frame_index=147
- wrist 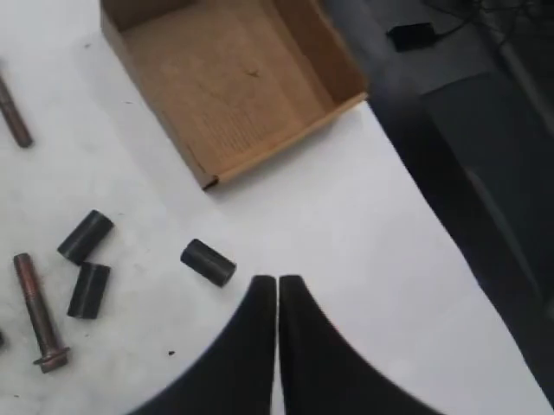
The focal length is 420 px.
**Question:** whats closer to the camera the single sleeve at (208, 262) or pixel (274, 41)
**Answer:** The single sleeve at (208, 262)

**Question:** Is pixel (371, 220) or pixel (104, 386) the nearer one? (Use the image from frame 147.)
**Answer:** Pixel (104, 386)

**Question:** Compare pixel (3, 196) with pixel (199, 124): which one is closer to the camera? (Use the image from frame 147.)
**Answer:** Pixel (3, 196)

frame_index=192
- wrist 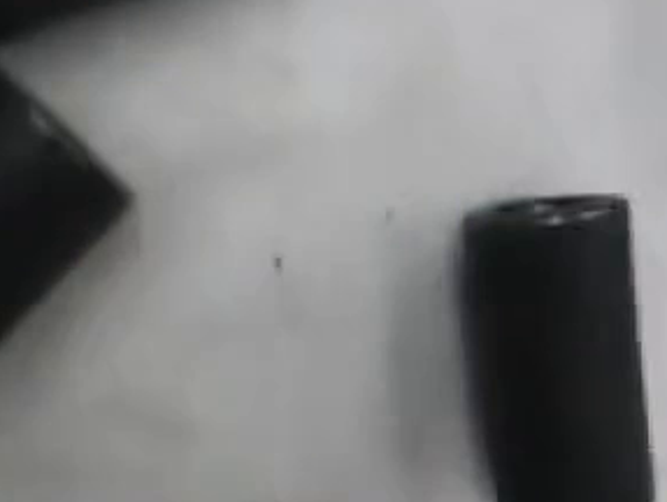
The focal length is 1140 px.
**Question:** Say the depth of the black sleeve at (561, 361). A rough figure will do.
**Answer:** 12 cm

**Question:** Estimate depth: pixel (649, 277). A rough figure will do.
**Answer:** 14 cm

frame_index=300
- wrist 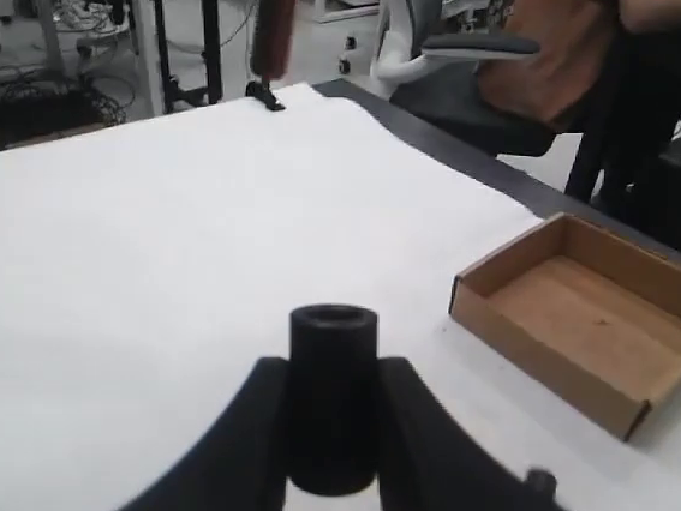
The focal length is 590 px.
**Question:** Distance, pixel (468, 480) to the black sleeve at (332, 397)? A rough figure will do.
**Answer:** 4 cm

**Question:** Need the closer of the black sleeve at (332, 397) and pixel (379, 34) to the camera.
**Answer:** The black sleeve at (332, 397)

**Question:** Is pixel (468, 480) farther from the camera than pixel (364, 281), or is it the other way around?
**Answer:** Pixel (364, 281)

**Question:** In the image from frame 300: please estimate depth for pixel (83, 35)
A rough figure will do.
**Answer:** 308 cm

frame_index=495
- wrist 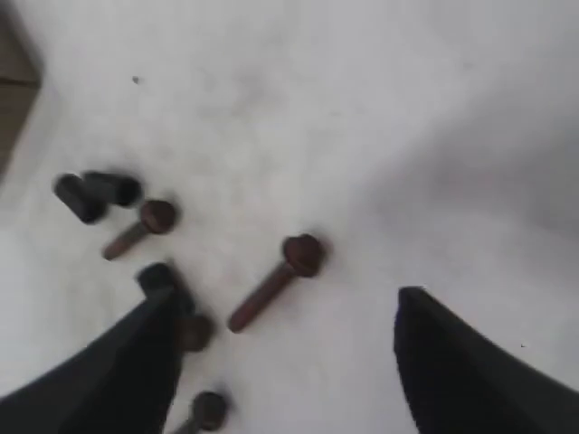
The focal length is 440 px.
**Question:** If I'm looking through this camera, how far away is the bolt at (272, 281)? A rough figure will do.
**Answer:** 21 cm

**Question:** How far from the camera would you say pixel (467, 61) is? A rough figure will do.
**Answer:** 16 cm

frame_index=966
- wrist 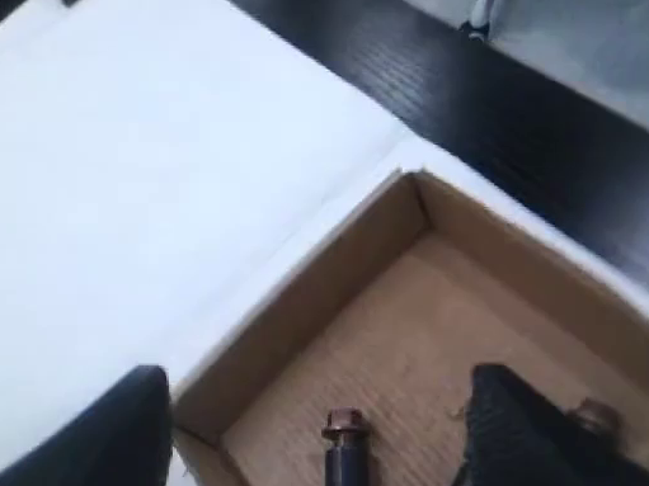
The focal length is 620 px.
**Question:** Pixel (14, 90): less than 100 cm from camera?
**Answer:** Yes

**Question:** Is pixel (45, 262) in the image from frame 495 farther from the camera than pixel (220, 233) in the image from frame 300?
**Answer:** No

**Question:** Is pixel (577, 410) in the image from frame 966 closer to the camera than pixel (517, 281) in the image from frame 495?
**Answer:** No

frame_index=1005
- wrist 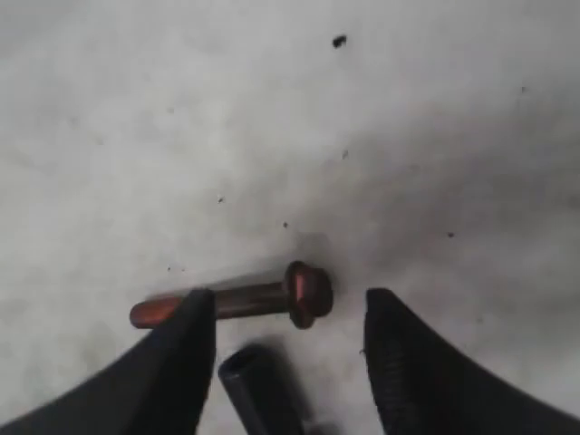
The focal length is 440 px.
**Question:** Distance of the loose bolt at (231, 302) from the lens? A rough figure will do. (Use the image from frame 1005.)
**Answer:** 15 cm

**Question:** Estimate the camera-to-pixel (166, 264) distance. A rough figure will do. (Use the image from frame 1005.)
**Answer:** 16 cm

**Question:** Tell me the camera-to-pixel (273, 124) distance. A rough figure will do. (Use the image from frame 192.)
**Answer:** 12 cm

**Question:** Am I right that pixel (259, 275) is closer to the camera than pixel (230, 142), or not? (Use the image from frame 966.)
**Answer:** Yes

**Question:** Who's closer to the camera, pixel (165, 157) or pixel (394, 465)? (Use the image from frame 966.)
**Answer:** Pixel (394, 465)

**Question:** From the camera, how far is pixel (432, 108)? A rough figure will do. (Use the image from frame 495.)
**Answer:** 16 cm

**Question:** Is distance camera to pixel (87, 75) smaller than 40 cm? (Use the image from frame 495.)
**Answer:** Yes

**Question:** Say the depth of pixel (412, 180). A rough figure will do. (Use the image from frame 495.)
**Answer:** 17 cm

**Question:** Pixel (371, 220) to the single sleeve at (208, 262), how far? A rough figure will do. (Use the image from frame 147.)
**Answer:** 15 cm

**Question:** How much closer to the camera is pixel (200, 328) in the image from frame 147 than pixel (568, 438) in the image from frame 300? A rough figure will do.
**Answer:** 9 cm

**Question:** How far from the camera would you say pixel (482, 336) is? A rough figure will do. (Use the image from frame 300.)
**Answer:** 46 cm

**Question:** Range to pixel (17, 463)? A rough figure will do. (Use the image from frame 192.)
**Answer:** 12 cm

